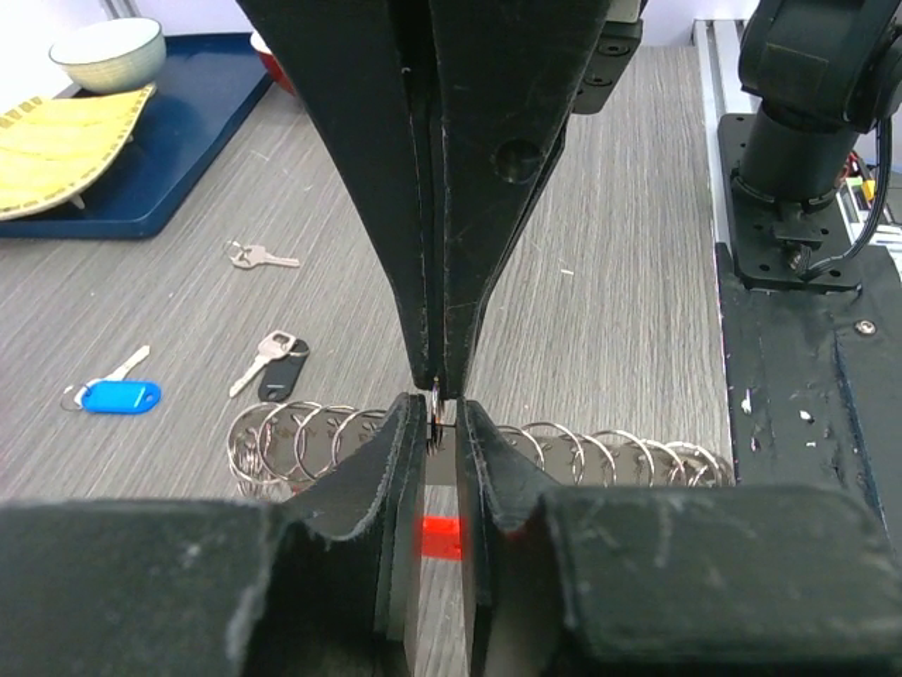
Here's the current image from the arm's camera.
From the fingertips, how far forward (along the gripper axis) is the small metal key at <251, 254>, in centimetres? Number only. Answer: 23.4
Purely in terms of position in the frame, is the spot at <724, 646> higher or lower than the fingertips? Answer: lower
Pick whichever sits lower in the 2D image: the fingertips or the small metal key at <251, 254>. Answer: the fingertips
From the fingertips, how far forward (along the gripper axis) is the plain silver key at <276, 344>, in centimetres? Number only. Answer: 14.2
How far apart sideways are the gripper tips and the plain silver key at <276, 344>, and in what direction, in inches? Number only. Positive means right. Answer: -4.2
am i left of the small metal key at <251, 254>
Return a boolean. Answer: false
